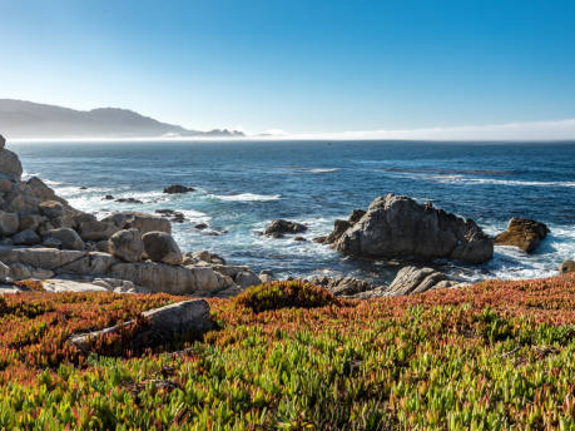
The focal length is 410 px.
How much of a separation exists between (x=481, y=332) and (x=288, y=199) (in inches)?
2361

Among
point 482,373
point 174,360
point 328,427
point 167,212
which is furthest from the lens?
point 167,212

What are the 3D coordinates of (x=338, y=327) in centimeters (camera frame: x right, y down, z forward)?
(101, 219, 791)

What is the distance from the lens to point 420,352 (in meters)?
6.31

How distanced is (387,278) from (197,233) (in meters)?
22.2

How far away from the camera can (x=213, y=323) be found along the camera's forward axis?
8.76 m

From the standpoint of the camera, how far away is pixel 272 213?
55898mm

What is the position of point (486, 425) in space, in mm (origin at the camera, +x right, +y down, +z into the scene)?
(2111, 2223, 4265)

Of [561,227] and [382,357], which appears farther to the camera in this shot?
[561,227]

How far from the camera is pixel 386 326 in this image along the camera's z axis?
7945 millimetres

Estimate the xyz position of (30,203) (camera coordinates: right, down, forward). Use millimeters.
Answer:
(-19997, -918, 32138)

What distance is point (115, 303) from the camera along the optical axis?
406 inches

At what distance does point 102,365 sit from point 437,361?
16.8 ft

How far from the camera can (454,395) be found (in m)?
4.84

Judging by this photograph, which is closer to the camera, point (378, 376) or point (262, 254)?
point (378, 376)

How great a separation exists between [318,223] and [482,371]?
45.0 meters

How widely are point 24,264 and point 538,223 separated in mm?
45324

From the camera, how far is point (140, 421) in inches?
172

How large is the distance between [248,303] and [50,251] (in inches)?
762

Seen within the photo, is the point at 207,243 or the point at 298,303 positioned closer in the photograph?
the point at 298,303

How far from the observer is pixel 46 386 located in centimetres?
552

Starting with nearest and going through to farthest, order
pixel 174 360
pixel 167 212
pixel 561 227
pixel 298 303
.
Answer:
pixel 174 360
pixel 298 303
pixel 561 227
pixel 167 212

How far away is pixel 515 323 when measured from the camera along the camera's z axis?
7.73 m
